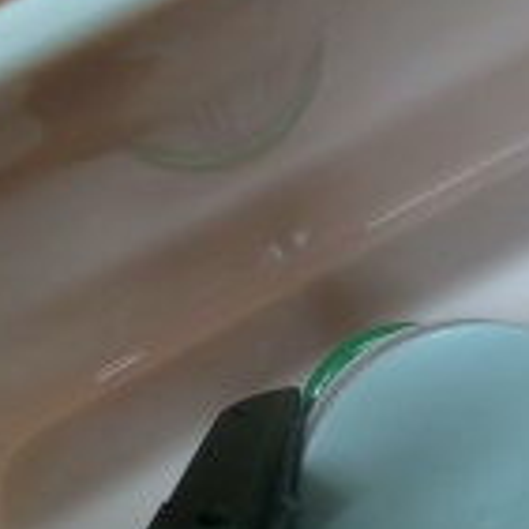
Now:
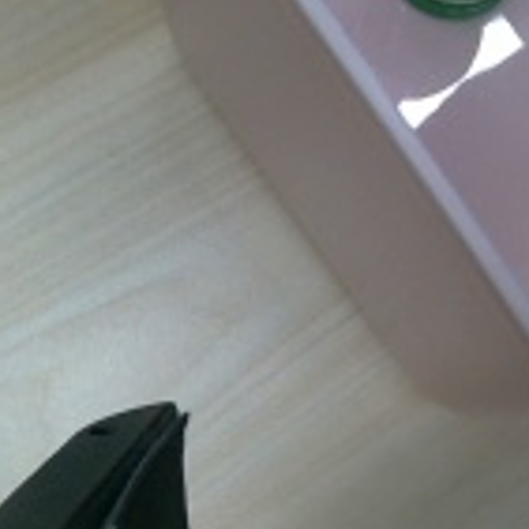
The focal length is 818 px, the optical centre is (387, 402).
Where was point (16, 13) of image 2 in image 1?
out of view
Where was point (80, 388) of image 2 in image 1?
out of view
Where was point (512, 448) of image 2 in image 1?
out of view
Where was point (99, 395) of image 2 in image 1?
out of view
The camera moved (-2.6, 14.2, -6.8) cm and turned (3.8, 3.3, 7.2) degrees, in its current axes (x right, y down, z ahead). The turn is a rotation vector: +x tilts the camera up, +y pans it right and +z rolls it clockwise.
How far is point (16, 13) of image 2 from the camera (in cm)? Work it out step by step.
Match in image 1: out of view, so can't triangulate
Depth ≈ 21.8 cm
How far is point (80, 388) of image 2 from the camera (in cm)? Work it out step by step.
Match in image 1: out of view, so can't triangulate
Depth ≈ 21.8 cm
